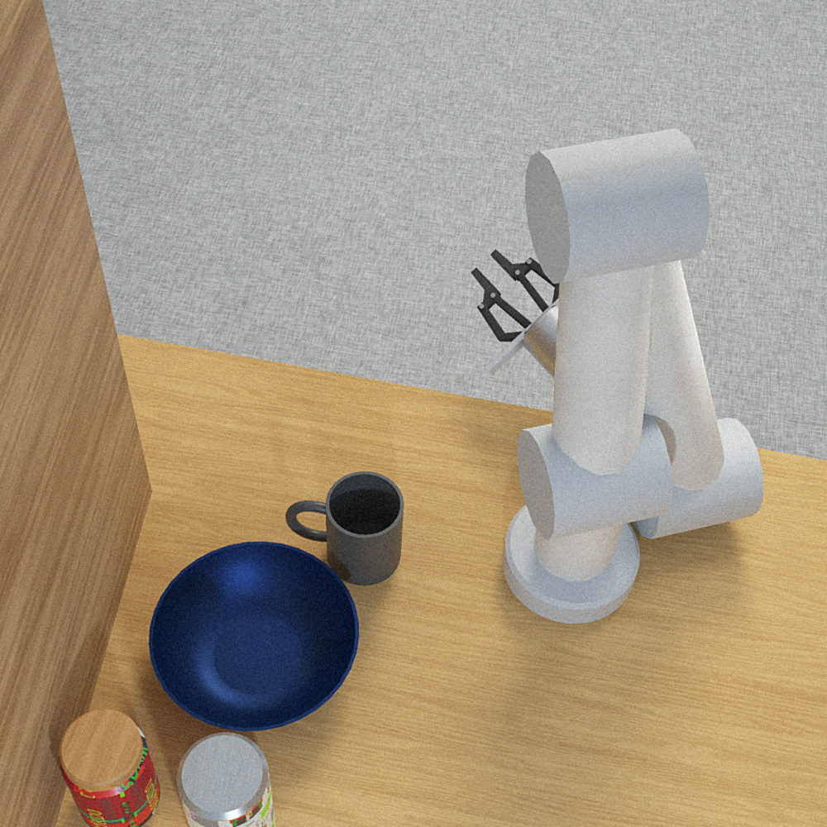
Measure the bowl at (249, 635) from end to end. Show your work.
Physical span ≈ 17.3 cm
Opposite edges: (149, 635), (358, 635)
Span in the image = 358 - 149 = 209 px
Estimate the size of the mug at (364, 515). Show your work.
Physical span ≈ 8.7 cm
Opposite edges: (327, 554), (395, 484)
Span in the image = √((395 - 327)² + (554 - 484)²) = 98 px
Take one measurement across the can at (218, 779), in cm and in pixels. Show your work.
Physical span ≈ 6.6 cm
Opposite edges: (177, 779), (269, 779)
Span in the image = 269 - 177 = 92 px
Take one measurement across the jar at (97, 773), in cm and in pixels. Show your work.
Physical span ≈ 6.3 cm
Opposite edges: (66, 784), (150, 757)
Span in the image = √((150 - 66)² + (784 - 757)²) = 88 px
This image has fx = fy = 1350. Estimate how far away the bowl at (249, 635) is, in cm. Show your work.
Depth = focal length · physical span / span in the image = 1350 · 17.3 / 209 = 111.7 cm
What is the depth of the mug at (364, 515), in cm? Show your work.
Depth = focal length · physical span / span in the image = 1350 · 8.7 / 98 = 119.8 cm
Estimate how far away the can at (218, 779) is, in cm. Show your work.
Depth = focal length · physical span / span in the image = 1350 · 6.6 / 92 = 96.8 cm
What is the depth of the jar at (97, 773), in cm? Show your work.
Depth = focal length · physical span / span in the image = 1350 · 6.3 / 88 = 96.6 cm
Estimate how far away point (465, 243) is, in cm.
250.4
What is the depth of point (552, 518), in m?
1.06
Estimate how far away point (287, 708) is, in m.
1.12
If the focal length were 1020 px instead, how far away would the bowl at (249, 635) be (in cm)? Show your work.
Depth = focal length · physical span / span in the image = 1020 · 17.3 / 209 = 84.4 cm
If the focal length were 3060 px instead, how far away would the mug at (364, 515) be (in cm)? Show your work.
Depth = focal length · physical span / span in the image = 3060 · 8.7 / 98 = 271.7 cm
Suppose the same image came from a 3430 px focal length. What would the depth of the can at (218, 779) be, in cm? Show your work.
Depth = focal length · physical span / span in the image = 3430 · 6.6 / 92 = 246.1 cm
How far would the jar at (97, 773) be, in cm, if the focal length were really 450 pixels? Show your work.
Depth = focal length · physical span / span in the image = 450 · 6.3 / 88 = 32.2 cm
